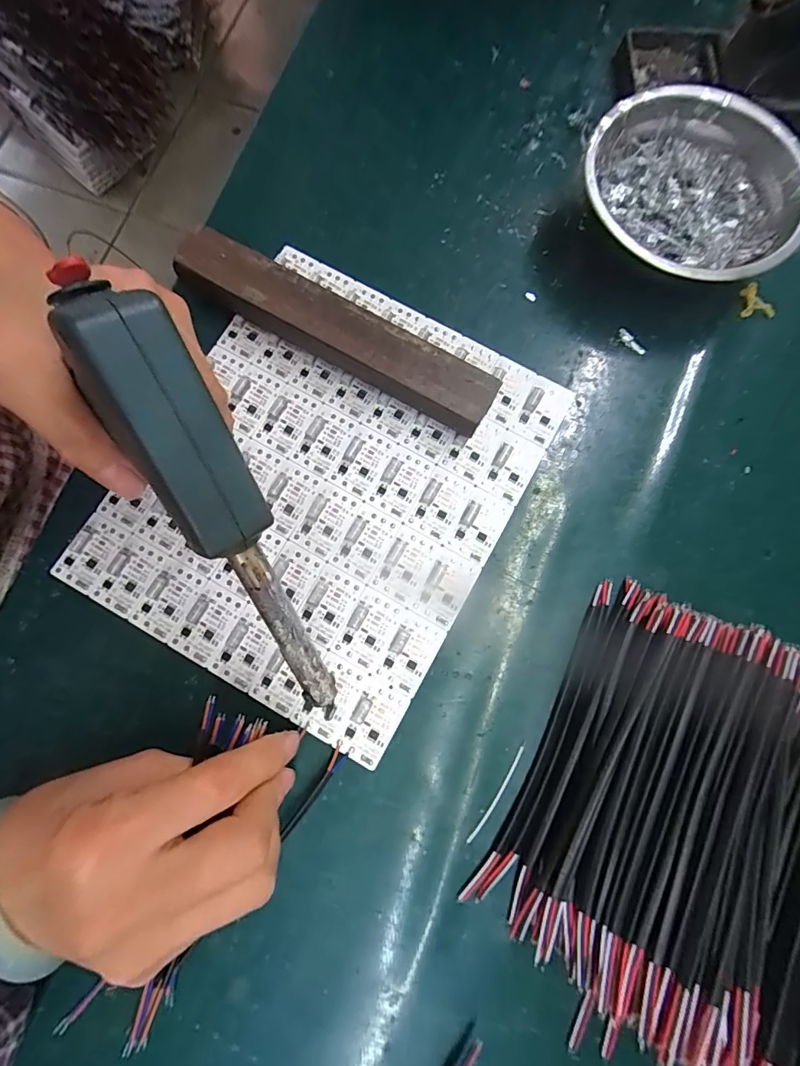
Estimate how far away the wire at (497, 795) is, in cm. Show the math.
Opposite edges: (525, 746), (468, 845)
Real span ≈ 5.7 cm
Span in the image = √((525 − 468)² + (845 − 746)²) = 114 px
Focal length ≈ 450 px
Distance from the camera = focal length × real span / span in the image = 450 × 5.7 / 114 = 22.5 cm
